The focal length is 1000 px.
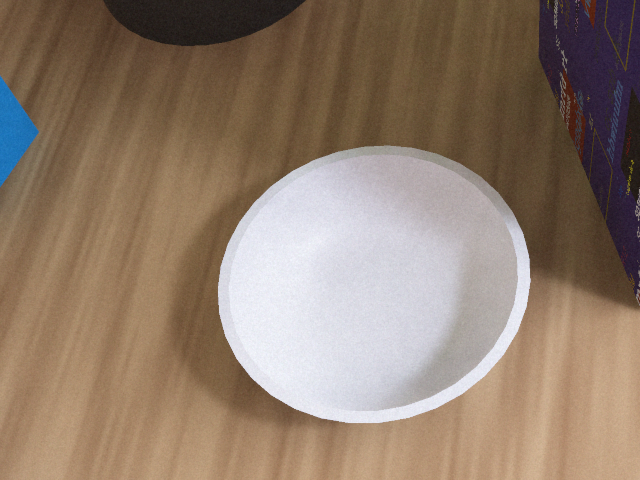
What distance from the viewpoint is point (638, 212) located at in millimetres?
238

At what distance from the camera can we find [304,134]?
30.9cm

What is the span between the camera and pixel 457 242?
10.66 inches

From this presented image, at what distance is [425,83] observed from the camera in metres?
0.311

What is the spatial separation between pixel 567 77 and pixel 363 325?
0.089 meters

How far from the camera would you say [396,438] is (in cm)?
25.4

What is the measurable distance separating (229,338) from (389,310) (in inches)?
1.78

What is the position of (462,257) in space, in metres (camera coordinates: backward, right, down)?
(-0.269, 0.039, 0.005)

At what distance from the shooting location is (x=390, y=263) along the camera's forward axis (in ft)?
0.904

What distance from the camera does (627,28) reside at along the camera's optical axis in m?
0.211

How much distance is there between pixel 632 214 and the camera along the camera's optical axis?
244mm

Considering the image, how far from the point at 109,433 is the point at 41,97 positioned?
127 mm

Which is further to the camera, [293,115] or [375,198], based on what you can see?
[293,115]

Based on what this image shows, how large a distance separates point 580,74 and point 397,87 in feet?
0.222

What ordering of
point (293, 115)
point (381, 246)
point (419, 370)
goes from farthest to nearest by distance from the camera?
point (293, 115), point (381, 246), point (419, 370)

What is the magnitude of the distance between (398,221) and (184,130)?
0.268ft

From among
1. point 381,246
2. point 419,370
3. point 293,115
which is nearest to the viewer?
point 419,370

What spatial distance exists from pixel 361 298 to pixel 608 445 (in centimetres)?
7.4

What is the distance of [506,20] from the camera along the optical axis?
31.8 cm

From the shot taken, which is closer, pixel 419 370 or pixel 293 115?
pixel 419 370

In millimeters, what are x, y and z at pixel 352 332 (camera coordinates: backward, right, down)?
(-267, 9, 25)

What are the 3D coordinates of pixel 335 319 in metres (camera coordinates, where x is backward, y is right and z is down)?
(-0.270, 0.004, 0.022)
